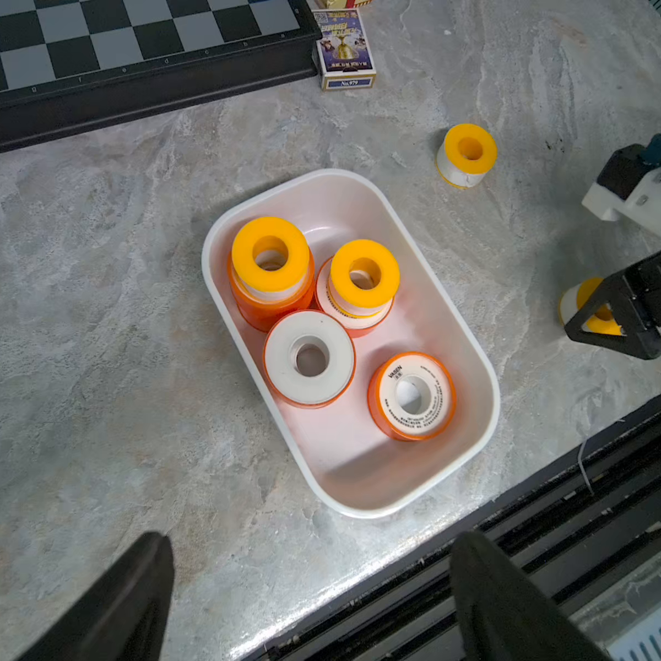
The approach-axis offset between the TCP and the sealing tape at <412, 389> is 8.5 inches.
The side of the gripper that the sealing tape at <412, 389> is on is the right.
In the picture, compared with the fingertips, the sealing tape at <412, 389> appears higher.
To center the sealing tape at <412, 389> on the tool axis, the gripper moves 3.6 inches to the right and 4.1 inches down.
